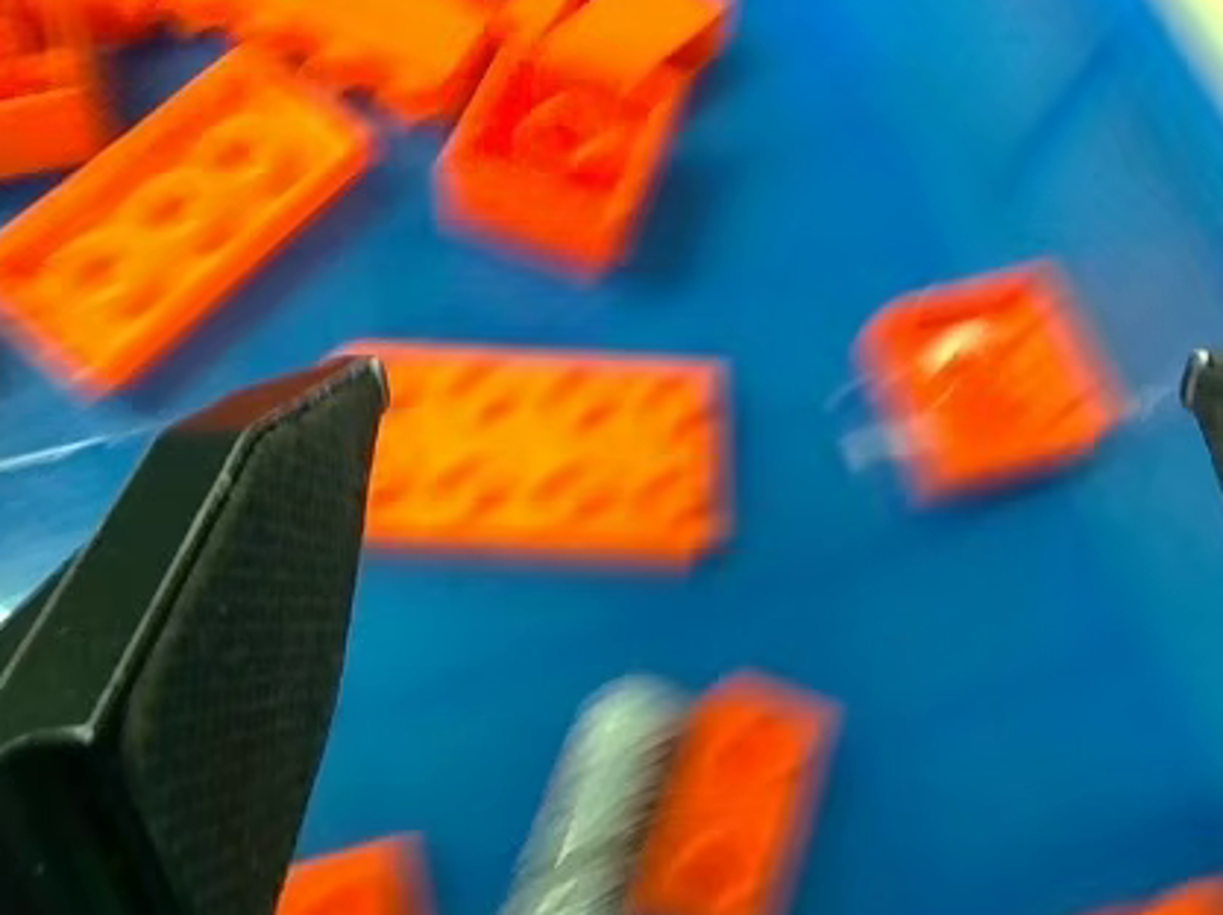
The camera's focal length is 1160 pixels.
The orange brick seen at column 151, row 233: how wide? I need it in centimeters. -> 3.1
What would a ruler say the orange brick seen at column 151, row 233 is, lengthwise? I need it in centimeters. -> 6.2
